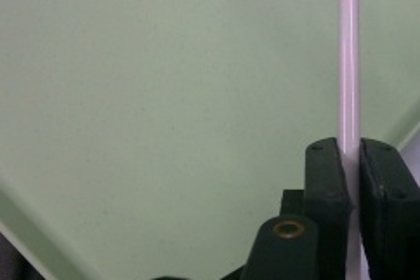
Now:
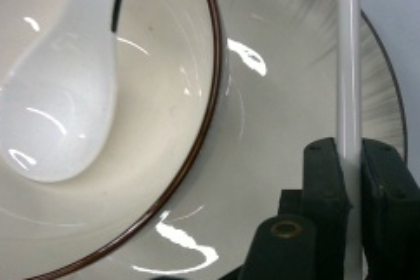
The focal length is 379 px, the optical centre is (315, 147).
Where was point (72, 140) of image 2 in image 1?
out of view
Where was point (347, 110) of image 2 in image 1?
moved
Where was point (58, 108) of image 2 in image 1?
out of view
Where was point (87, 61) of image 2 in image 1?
out of view
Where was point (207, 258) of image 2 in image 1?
out of view
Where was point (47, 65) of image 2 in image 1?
out of view
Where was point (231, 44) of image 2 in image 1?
out of view
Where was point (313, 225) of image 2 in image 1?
on the gripper
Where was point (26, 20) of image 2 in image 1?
out of view
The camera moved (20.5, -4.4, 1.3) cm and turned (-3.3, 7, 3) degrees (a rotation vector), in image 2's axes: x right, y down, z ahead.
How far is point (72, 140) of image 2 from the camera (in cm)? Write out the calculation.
In image 1: out of view, so can't triangulate
Depth: about 13.2 cm
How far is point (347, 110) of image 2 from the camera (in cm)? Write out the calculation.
In image 1: it moved, so can't triangulate
Depth: about 9.5 cm
